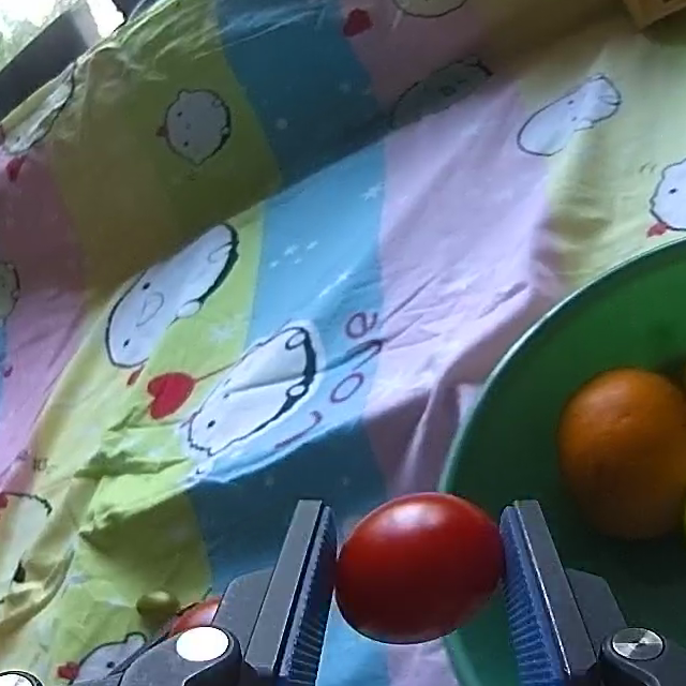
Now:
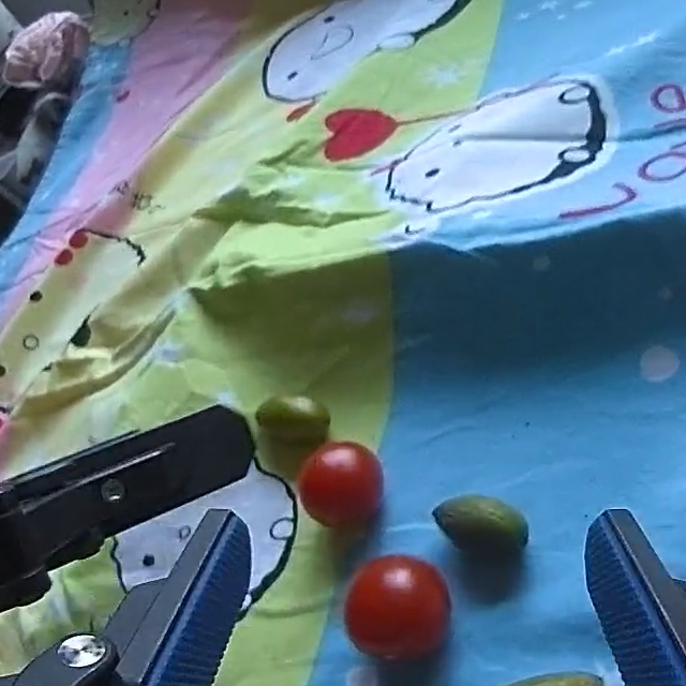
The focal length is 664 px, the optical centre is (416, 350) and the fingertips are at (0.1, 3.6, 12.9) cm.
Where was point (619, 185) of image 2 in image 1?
[313, 412]
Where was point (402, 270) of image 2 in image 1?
[196, 501]
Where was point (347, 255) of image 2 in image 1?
[165, 496]
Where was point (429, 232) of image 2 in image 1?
[207, 472]
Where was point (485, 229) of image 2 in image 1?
[236, 465]
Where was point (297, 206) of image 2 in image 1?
[137, 460]
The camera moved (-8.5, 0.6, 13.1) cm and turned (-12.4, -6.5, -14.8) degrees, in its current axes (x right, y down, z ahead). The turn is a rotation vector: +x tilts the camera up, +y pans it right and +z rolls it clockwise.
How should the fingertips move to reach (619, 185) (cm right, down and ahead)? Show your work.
Match in image 1: (313, 412)
Lens distortion: large, but it mostly cancels out here
With the camera's turn undone = (313, 412) rotated by (12.4, 6.5, 14.8) degrees = (394, 251)
Disparity in x = 394 - 619 = -225 px
Pixels from centre = 394 - 416 = -22 px
Depth = (focal length * move right - pixels from centre * move ahead) / disparity = (664 * (-8.5) - (-22) * 13.1) / (-225) = (-5644 - (-288.2)) / (-225) = -5355.8 / (-225) = 23.8 cm
Right of the camera: about 7.7 cm
Down from the camera: about -6.2 cm
Offset = (right, down, depth) - fingertips = (7.7, -6.2, 23.8) - (0.1, 3.6, 12.9) = (7.6, -9.8, 10.9) cm
Between the fingers? no
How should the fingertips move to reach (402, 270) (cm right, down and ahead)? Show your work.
Match in image 1: (196, 501)
Lens distortion: too large to triangulate
Estimated depth: about 24.3 cm
Right of the camera = (x - centre x) * depth / focal length = (402 - 416) * 24.3 / 664 = -0.5 cm
Down from the camera = (y - centre y) * depth / focal length = (270 - 350) * 24.3 / 664 = -2.9 cm
Offset = (right, down, depth) - fingertips = (-0.5, -2.9, 24.3) - (0.1, 3.6, 12.9) = (-0.6, -6.5, 11.4) cm
Between the fingers? no
